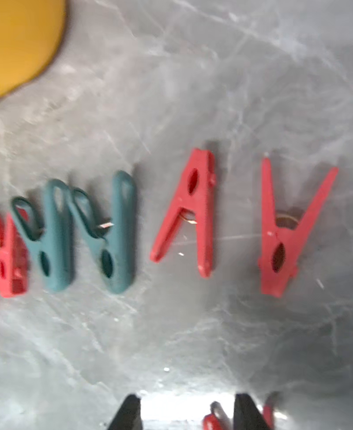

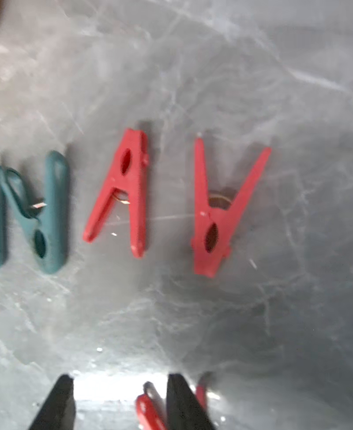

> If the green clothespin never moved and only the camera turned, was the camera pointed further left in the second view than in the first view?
no
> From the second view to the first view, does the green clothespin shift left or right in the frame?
right
